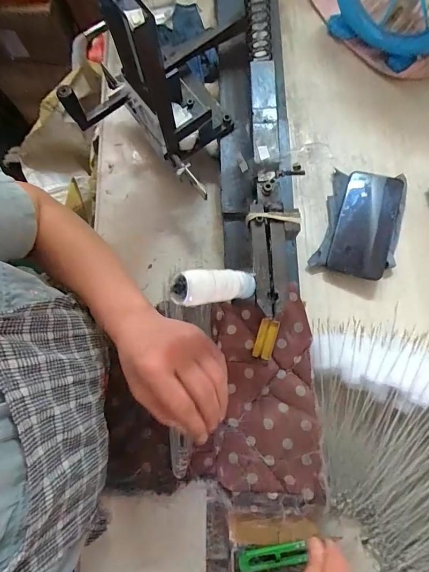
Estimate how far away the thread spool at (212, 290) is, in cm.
28.0
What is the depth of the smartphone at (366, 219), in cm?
50.4
